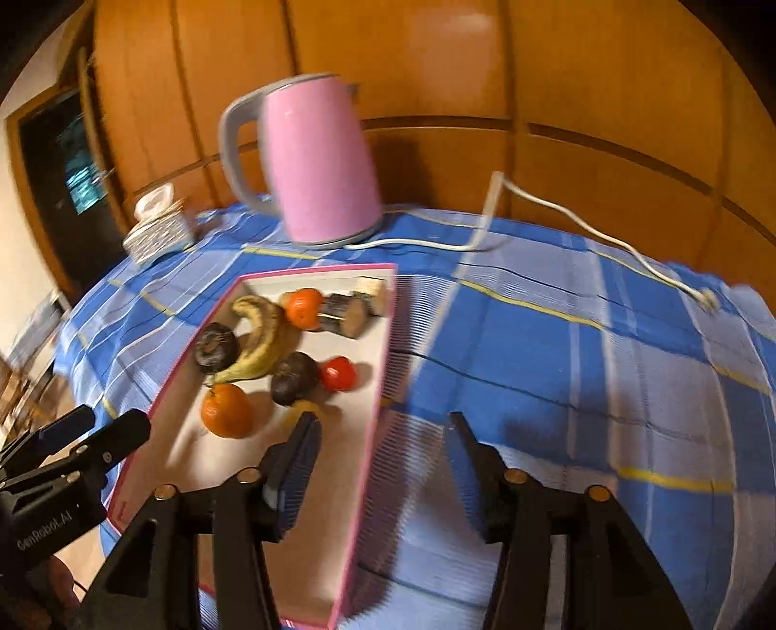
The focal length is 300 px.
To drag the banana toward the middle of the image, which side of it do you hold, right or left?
Right
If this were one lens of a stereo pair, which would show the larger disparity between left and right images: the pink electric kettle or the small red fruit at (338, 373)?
The small red fruit
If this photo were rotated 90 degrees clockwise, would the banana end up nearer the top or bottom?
Top
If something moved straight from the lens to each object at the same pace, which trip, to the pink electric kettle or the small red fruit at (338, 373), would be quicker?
The small red fruit
